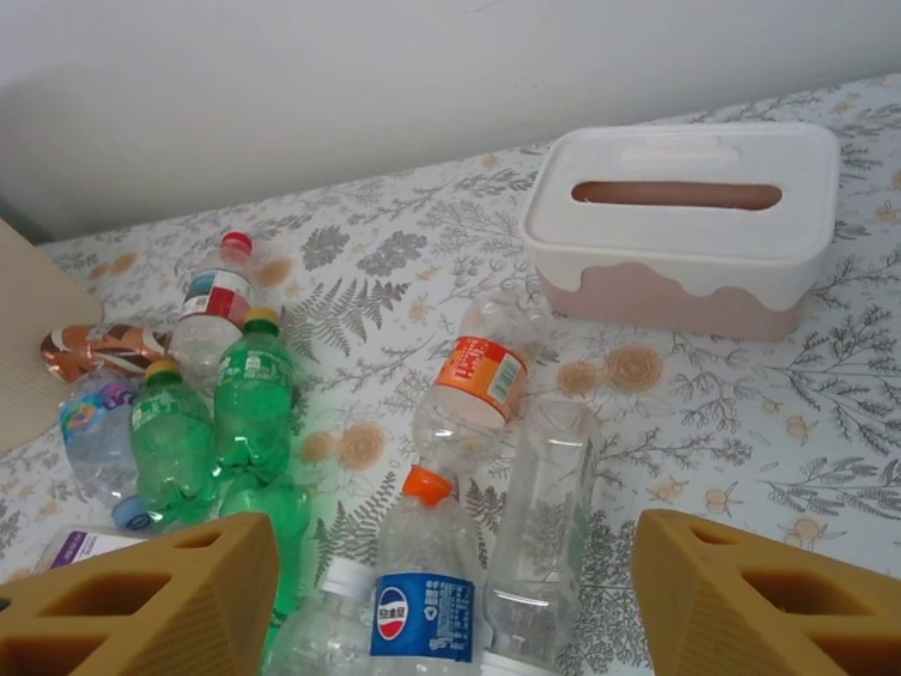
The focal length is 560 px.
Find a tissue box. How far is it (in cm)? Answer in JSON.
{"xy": [693, 228], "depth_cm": 34.5}
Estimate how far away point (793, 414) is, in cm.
34.6
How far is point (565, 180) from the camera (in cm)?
40.7
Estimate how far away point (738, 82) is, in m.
0.549
